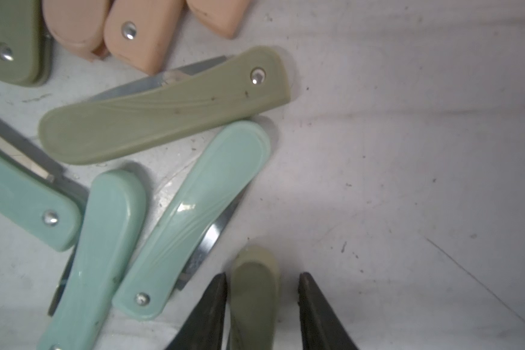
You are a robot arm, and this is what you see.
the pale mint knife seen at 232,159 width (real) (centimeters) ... 2
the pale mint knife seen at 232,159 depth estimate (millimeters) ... 80
